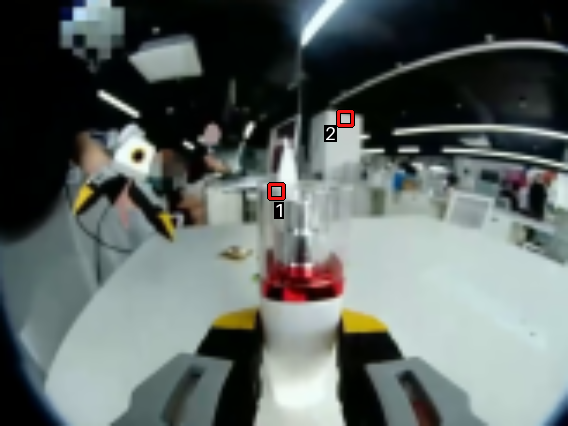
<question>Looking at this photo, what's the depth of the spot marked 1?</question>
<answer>It's about 8.0 centimeters away.</answer>
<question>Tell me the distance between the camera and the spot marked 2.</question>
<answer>Maybe 430.6 centimeters.</answer>
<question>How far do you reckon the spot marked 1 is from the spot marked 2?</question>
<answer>The distance is about 501.5 centimeters.</answer>
